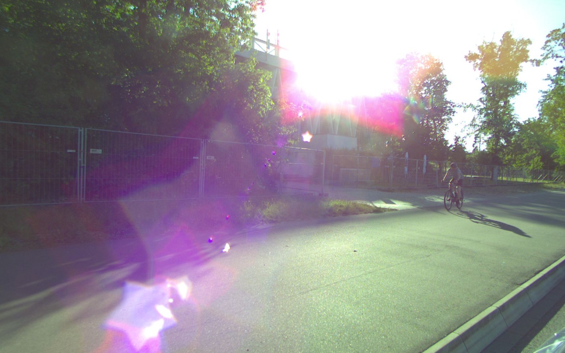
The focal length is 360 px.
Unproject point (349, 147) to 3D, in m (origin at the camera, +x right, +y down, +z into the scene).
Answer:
(5.73, -2.44, 32.10)

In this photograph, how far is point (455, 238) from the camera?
745 centimetres

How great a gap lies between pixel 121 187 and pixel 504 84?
5099 cm

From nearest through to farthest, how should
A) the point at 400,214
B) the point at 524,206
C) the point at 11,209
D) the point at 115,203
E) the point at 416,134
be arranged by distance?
the point at 11,209 < the point at 115,203 < the point at 400,214 < the point at 524,206 < the point at 416,134

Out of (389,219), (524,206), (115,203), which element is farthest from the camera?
(524,206)

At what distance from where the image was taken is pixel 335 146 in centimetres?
3078

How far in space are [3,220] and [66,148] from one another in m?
4.75

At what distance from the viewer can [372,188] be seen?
22.4m

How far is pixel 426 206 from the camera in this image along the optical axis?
13.5 m

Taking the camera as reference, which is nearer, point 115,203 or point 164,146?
point 115,203

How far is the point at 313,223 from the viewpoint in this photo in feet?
27.7

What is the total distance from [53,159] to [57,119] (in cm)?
114

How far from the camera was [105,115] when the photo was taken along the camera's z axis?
11176 millimetres

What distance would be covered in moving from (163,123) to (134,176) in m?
2.24

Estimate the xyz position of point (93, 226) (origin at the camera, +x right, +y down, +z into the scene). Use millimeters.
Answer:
(-3494, 883, 6430)

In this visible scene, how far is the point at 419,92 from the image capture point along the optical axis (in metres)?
52.3

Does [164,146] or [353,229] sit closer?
[353,229]

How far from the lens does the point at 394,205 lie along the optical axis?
13444 mm

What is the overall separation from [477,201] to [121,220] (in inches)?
604

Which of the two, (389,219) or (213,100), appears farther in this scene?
(213,100)

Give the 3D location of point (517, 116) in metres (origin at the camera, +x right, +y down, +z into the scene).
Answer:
(31.70, -7.84, 51.84)

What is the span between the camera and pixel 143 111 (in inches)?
447

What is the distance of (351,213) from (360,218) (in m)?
1.03
